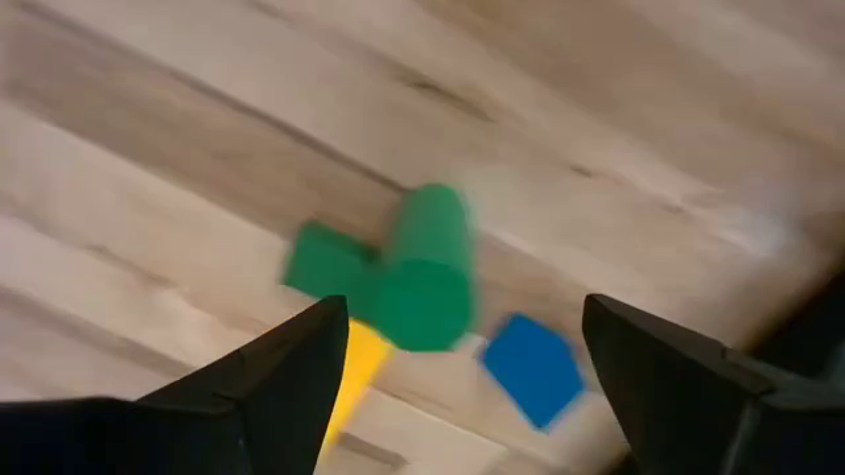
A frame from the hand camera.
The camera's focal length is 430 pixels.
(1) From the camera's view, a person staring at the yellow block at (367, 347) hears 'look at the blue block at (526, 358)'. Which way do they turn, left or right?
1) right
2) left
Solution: 1
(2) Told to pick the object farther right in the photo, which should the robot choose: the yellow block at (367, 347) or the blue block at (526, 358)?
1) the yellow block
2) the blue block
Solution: 2
